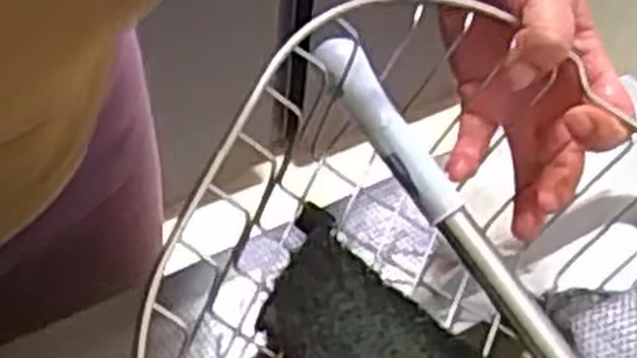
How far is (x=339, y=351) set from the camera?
17.10 inches

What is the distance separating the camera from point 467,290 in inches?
19.16

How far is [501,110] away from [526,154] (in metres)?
0.025

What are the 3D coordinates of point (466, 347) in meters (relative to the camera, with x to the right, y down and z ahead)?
(0.069, 0.079, 0.467)

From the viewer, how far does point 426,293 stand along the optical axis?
49.4 cm

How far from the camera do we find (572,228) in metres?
0.558

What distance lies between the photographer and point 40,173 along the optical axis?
46.3cm

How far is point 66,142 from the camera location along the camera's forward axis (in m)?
0.472

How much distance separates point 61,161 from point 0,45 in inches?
7.29

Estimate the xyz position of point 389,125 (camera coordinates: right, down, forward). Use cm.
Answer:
(3.2, -2.4, 44.2)

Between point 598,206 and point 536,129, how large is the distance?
0.095 m

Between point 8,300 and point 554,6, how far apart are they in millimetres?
478

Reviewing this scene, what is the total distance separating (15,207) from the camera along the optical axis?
0.468 m

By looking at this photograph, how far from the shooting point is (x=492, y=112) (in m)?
0.493

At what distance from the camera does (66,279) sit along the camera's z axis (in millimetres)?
754

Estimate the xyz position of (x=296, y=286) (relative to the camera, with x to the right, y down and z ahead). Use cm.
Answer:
(-1.0, 4.7, 43.5)
